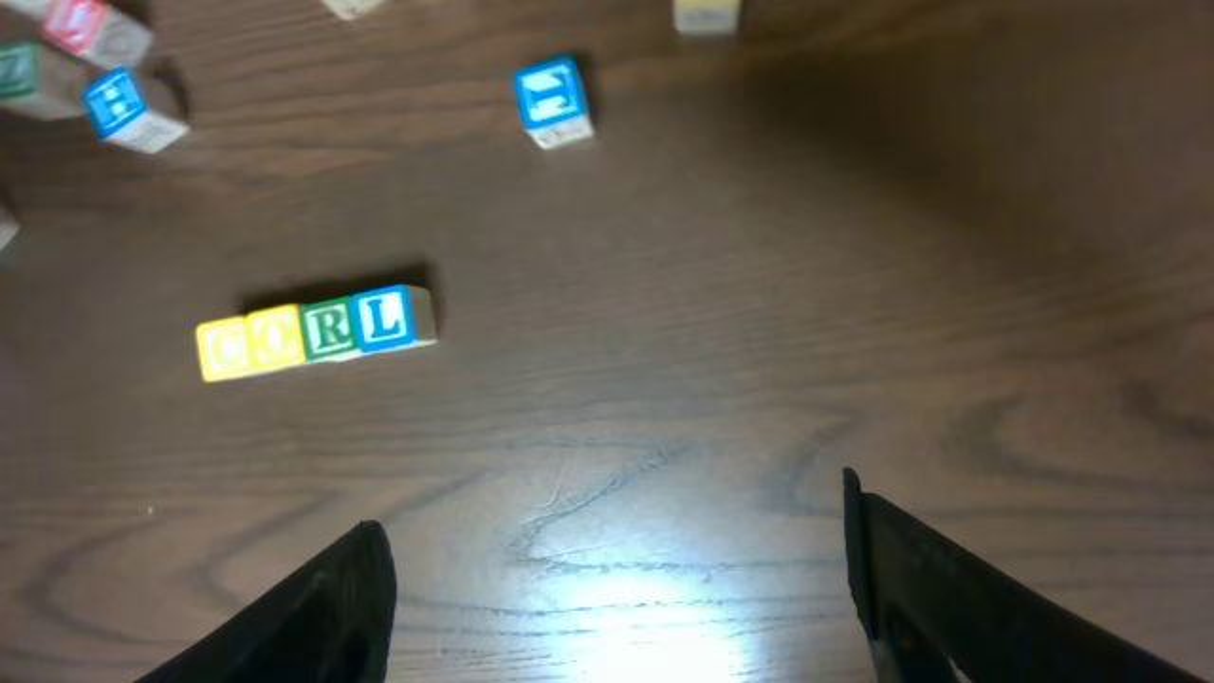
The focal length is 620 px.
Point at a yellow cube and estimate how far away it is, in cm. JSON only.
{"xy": [272, 325], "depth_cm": 31.3}
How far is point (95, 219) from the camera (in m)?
0.364
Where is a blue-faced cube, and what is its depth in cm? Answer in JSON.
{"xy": [554, 112], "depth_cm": 29.3}
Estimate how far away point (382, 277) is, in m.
0.338
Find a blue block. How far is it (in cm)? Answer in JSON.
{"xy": [386, 332], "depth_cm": 30.5}
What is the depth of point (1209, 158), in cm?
28.2
